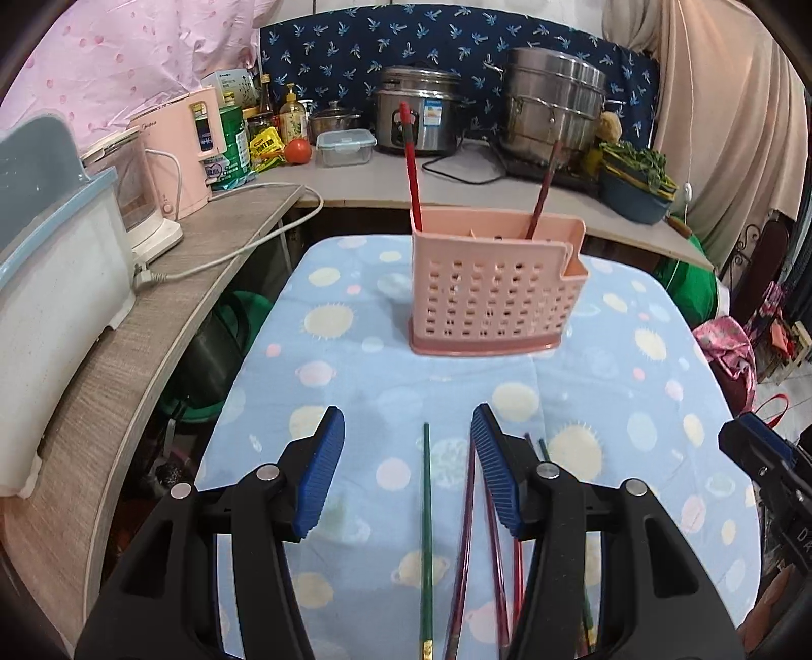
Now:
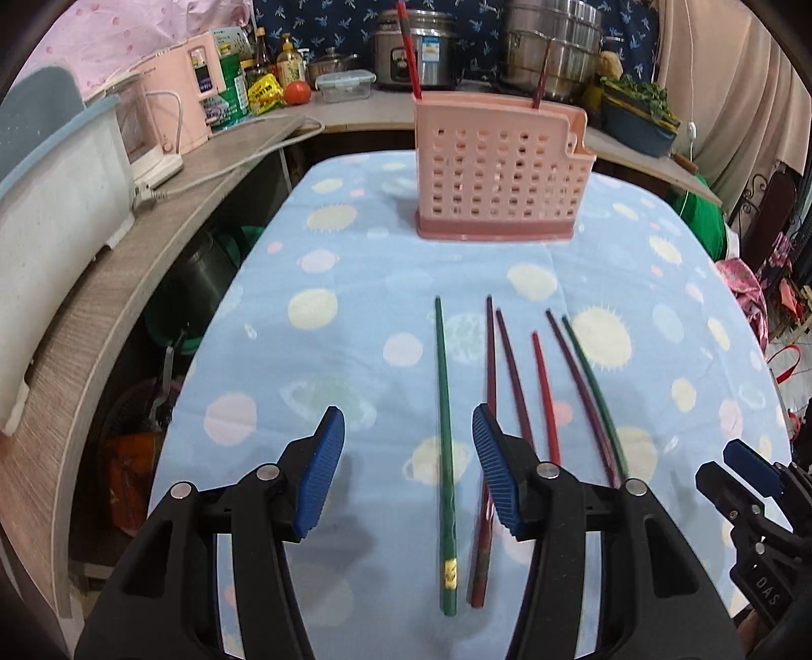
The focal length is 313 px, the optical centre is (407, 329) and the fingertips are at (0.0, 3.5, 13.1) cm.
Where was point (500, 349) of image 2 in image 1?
[479, 474]
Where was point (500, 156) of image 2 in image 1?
[494, 285]
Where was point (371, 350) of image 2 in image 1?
[366, 473]
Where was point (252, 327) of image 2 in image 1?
[257, 439]
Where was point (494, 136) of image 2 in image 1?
[489, 267]
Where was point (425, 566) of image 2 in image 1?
[406, 647]
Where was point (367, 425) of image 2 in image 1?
[362, 539]
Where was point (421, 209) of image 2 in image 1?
[415, 327]
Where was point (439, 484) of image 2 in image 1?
[421, 588]
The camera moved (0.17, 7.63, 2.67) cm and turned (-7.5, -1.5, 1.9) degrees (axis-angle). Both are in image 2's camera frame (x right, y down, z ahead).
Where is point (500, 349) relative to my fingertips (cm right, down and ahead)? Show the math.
In image 1: (479, 474)
Lens distortion: too large to triangulate
Estimated depth ≈ 23.4 cm
Right of the camera ≈ 7.2 cm
Down from the camera ≈ 1.6 cm
Offset = (right, down, depth) - fingertips = (7.2, 1.6, 23.4) - (0.0, 3.5, 13.1) = (7.2, -1.9, 10.3) cm
Would closing now pinch that exact spot? no
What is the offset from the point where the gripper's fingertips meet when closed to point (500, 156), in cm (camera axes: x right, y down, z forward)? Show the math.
In image 1: (494, 285)
Lens distortion: too large to triangulate
Estimated depth ≈ 23.9 cm
Right of the camera ≈ 8.3 cm
Down from the camera ≈ -15.4 cm
Offset = (right, down, depth) - fingertips = (8.3, -15.4, 23.9) - (0.0, 3.5, 13.1) = (8.3, -18.9, 10.8) cm
Would closing now pinch that exact spot? no
